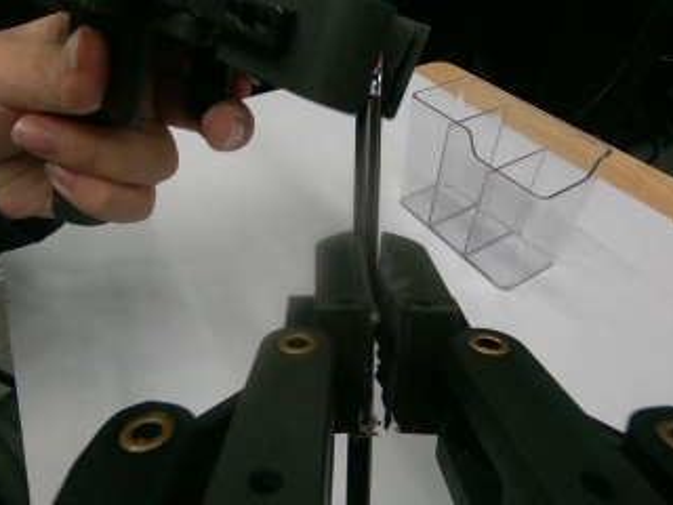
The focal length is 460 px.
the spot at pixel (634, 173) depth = 19.0 inches
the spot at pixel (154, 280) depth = 13.3 inches
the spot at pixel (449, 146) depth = 12.7 inches
